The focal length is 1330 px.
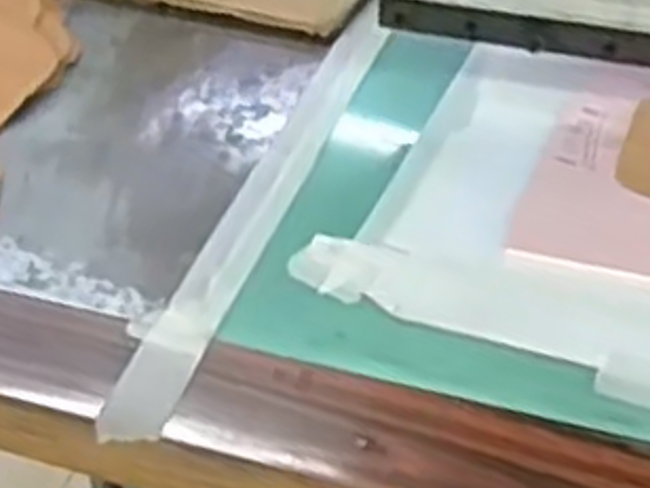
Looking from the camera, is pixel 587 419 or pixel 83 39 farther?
pixel 83 39

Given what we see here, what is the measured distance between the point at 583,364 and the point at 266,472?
122mm

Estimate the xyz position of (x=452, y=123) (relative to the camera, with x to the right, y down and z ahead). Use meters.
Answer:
(0.057, -0.054, 0.614)

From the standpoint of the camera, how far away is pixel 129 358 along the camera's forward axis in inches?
19.00

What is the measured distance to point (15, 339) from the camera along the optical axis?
1.612 feet

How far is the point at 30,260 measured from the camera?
52.9 centimetres

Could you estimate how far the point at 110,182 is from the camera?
0.58 meters

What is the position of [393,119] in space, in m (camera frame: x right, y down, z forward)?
(0.031, -0.057, 0.618)

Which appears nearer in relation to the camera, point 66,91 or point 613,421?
point 613,421

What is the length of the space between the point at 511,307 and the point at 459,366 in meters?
0.04

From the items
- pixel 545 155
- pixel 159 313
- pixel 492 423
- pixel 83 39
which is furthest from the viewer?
pixel 83 39

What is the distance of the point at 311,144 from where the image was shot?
23.65 inches

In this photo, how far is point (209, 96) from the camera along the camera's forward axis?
637 millimetres

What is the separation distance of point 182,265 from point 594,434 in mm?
174

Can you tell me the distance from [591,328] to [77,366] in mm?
191

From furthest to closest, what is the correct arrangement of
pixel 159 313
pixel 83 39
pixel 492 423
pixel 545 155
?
pixel 83 39 > pixel 545 155 > pixel 159 313 > pixel 492 423

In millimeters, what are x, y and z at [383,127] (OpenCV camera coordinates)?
(26, -52, 611)

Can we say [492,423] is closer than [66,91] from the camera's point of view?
Yes

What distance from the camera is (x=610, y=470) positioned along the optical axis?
439 millimetres

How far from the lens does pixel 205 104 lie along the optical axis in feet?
2.06

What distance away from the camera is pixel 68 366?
478 millimetres

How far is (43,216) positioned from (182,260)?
69 millimetres

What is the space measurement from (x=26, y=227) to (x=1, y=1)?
15.2 cm
